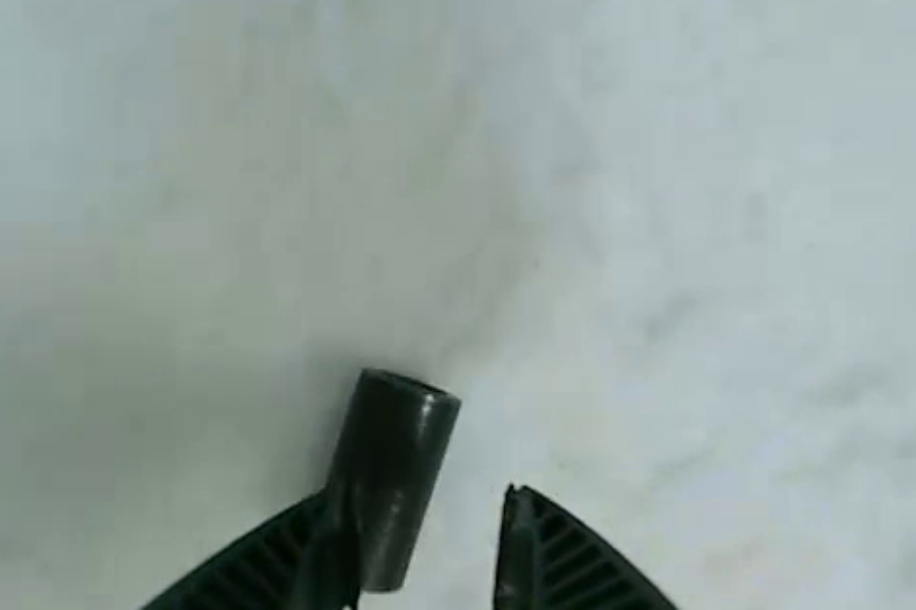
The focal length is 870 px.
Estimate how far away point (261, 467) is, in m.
0.157
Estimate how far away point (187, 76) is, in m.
0.149
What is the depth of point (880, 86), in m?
0.159
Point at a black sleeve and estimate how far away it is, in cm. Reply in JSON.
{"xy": [395, 474], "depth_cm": 14.5}
